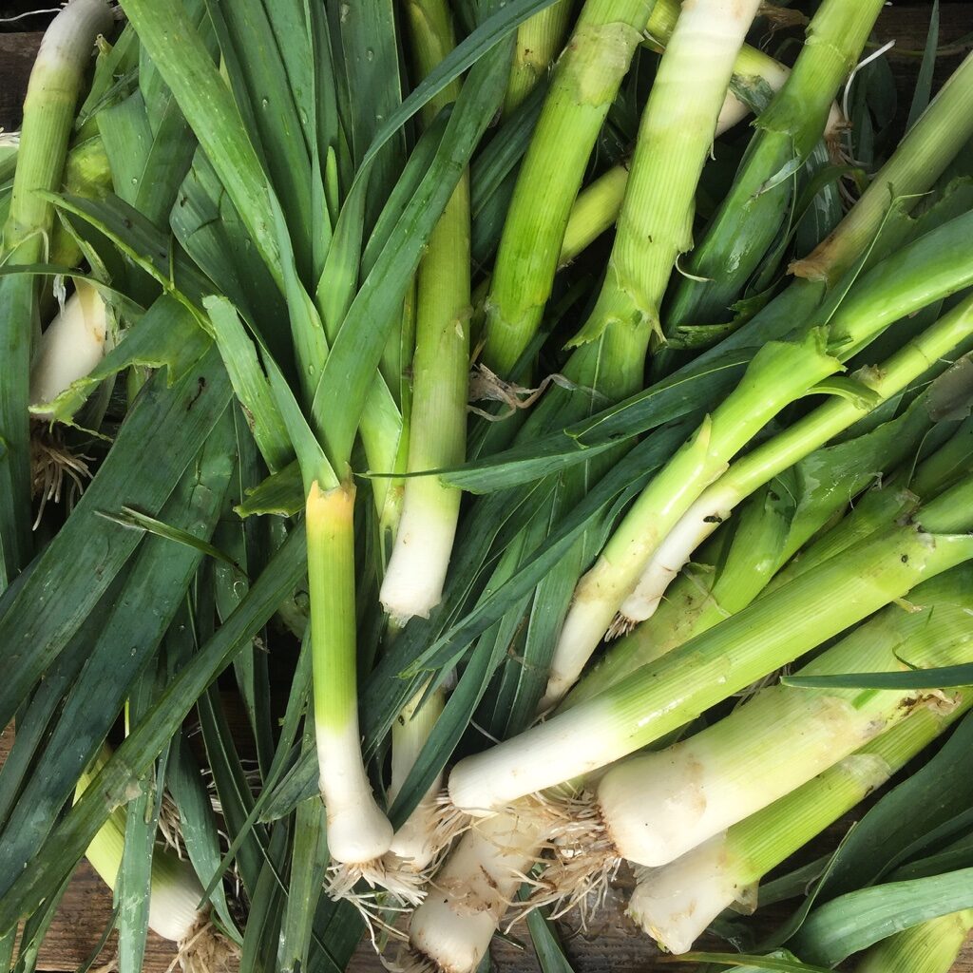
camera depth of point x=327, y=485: 63.4 centimetres
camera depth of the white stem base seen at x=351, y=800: 65.7 centimetres
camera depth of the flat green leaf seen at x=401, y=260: 63.0 centimetres
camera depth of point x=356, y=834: 66.0 centimetres
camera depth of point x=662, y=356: 69.3 centimetres
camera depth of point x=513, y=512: 68.2 centimetres
